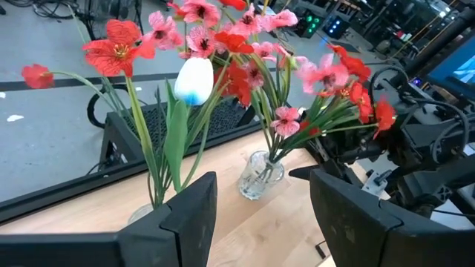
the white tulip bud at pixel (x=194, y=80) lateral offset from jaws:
2.0 inches left
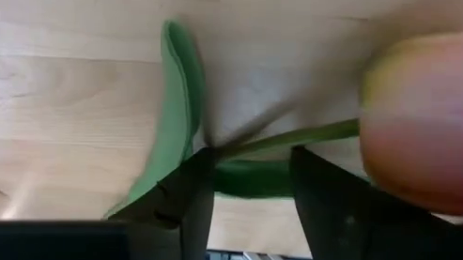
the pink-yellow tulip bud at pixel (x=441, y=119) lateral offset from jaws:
1.4 inches right
